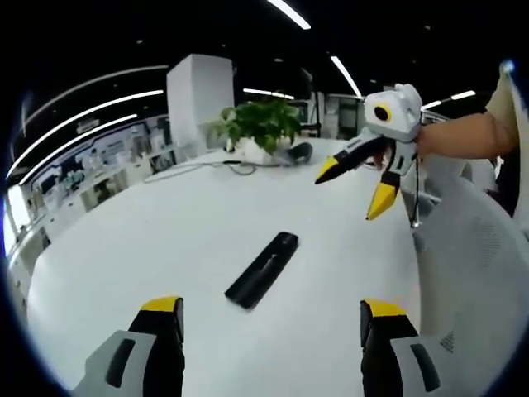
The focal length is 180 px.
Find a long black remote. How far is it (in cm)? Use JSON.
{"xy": [252, 284], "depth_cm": 21.0}
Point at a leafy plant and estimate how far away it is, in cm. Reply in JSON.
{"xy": [270, 120], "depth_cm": 56.7}
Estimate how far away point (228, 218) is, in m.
0.38
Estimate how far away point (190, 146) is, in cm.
248.4
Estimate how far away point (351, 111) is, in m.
3.91
